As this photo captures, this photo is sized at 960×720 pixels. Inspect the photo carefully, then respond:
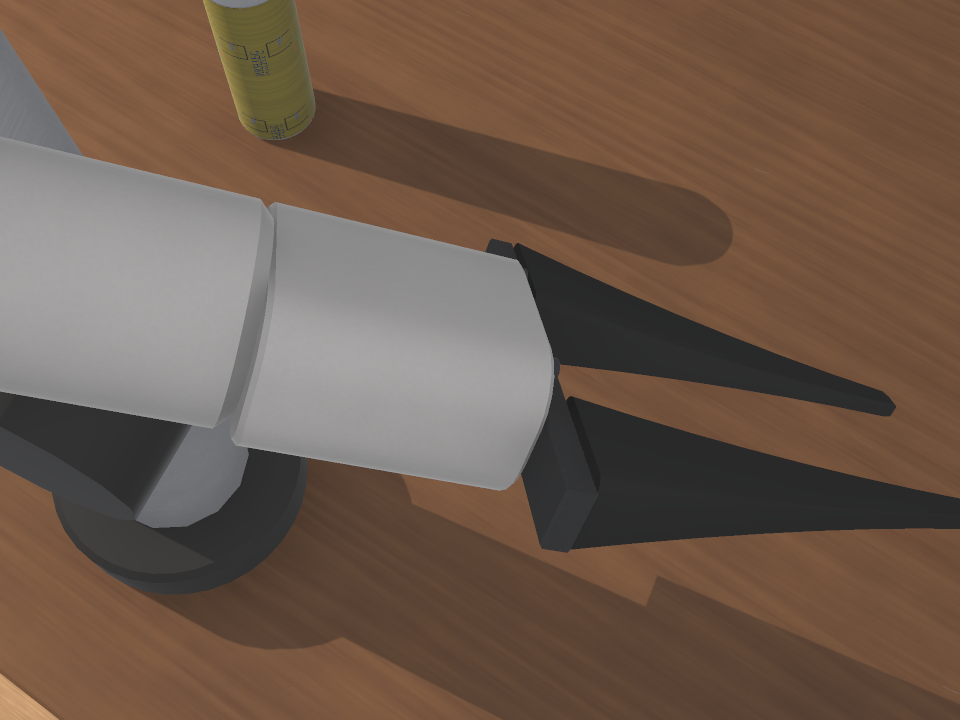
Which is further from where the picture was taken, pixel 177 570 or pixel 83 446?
pixel 177 570

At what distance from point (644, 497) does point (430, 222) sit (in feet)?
1.769

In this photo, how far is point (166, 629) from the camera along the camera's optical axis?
60.5 centimetres

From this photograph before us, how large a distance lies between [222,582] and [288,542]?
0.140ft

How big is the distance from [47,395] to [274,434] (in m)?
0.040

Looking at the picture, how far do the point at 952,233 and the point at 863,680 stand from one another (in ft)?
0.992

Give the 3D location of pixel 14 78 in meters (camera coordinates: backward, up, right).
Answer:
(-0.336, 0.087, -0.143)

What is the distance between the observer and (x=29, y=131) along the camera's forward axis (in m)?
0.344

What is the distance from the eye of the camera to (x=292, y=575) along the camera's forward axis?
618 mm

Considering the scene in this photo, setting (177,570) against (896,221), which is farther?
(896,221)

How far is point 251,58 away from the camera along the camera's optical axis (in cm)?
66.5

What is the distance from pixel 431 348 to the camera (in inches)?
7.64

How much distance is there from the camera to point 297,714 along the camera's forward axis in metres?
0.586

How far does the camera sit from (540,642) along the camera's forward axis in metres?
0.603

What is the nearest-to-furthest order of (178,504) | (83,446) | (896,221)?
1. (83,446)
2. (178,504)
3. (896,221)

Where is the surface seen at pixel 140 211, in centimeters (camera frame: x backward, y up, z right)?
(-18.6, 2.5, -5.8)

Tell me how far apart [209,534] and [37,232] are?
1.430 ft

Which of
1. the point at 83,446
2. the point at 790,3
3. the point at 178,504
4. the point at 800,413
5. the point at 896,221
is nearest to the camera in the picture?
the point at 83,446

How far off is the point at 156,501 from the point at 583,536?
40.3cm

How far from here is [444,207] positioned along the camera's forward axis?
2.370 ft

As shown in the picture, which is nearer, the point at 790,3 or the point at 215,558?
the point at 215,558

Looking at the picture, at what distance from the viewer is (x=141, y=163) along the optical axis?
0.735m

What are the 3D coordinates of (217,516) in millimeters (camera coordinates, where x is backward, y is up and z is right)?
(-596, -85, -143)
